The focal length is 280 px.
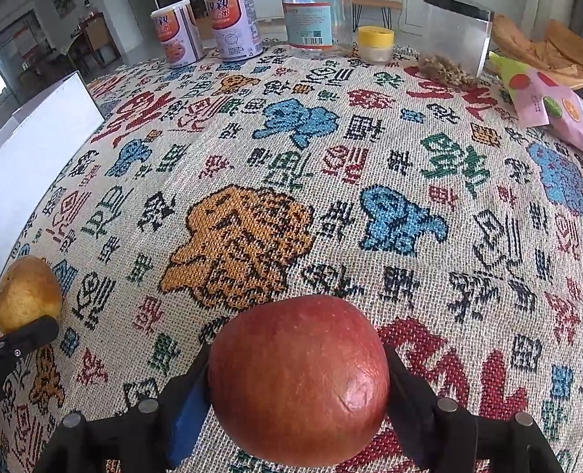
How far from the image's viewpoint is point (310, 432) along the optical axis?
6.7 centimetres

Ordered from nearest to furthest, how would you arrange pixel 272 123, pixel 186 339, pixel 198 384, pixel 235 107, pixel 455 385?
pixel 198 384
pixel 455 385
pixel 186 339
pixel 272 123
pixel 235 107

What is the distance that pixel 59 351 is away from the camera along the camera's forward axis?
0.467 feet

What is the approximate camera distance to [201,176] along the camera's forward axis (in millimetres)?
211

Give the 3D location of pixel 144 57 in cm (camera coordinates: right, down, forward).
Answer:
(-34.2, -44.1, 50.5)

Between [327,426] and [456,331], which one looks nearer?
[327,426]

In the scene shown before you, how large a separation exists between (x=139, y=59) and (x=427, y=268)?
28.61 inches

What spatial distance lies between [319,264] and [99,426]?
13.0 centimetres

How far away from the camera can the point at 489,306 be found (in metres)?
0.124

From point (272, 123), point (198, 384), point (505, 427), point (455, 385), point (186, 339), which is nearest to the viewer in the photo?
point (505, 427)

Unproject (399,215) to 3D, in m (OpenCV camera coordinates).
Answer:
(0.067, -0.014, 0.167)

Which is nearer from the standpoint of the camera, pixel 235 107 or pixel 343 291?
pixel 343 291

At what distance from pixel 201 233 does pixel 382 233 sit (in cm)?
11.3

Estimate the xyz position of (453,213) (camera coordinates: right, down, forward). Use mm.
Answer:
(103, -18, 159)

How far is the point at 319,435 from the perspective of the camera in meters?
0.067

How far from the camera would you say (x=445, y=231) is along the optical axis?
0.156 m

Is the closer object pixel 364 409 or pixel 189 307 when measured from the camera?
pixel 364 409

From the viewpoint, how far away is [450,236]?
15.4 cm

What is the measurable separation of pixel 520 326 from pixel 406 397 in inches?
4.03

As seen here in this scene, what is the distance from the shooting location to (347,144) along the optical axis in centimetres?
20.9

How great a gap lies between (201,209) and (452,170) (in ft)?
0.606

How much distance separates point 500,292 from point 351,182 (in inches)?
4.65

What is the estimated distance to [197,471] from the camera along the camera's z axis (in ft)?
0.322
